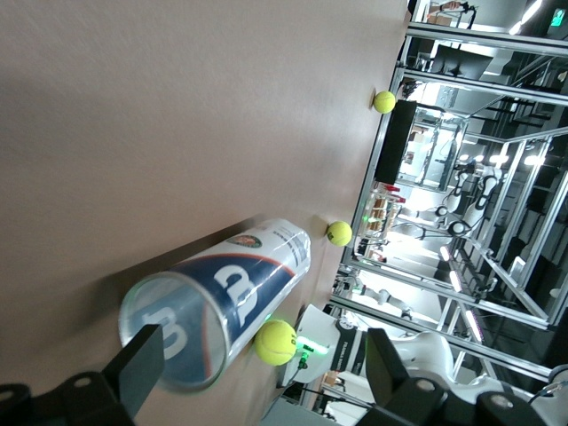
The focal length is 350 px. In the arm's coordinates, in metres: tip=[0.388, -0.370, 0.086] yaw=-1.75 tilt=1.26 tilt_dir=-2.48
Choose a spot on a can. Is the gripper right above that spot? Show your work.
Can: at (214, 299)
Spot straight below the gripper: (107, 283)
Error right in the image ≈ 0.020 m
Error up in the image ≈ -0.015 m
Image right, in the arm's axes = (cos(yaw), sin(yaw)) = (cos(-1.75), sin(-1.75)) = (-0.178, -0.984)
Image up, in the arm's axes = (-sin(yaw), cos(yaw)) = (0.984, -0.178)
Move = error right × image right + error up × image up = 0.020 × (-0.178, -0.984) + (-0.015) × (0.984, -0.178) = (-0.018, -0.017) m
Target = tip + move = (0.388, -0.370) + (-0.018, -0.017) = (0.370, -0.387) m
Length of the move = √((-0.018)² + (-0.017)²) = 0.025 m
Lined up (within 0.02 m)? 0.025 ≥ 0.02, so no
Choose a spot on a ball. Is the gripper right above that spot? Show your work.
Ball: at (275, 339)
Spot straight below the gripper: (107, 283)
Error right in the image ≈ 0.148 m
Error up in the image ≈ -0.335 m
Image right, in the arm's axes = (cos(yaw), sin(yaw)) = (cos(-1.75), sin(-1.75)) = (-0.178, -0.984)
Image up, in the arm's axes = (-sin(yaw), cos(yaw)) = (0.984, -0.178)
Move = error right × image right + error up × image up = 0.148 × (-0.178, -0.984) + (-0.335) × (0.984, -0.178) = (-0.356, -0.086) m
Target = tip + move = (0.388, -0.370) + (-0.356, -0.086) = (0.032, -0.456) m
Length of the move = √((-0.356)² + (-0.086)²) = 0.366 m
Lined up (within 0.02 m)? 0.366 ≥ 0.02, so no
